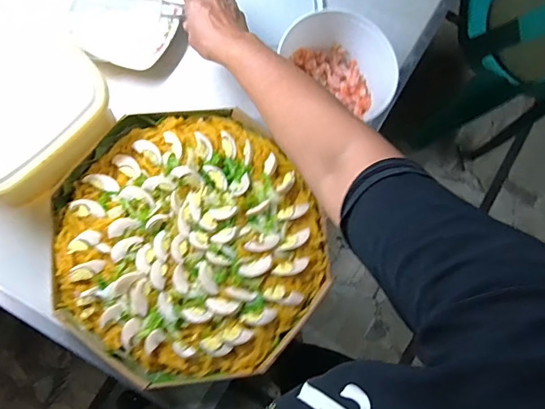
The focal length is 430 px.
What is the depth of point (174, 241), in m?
0.543
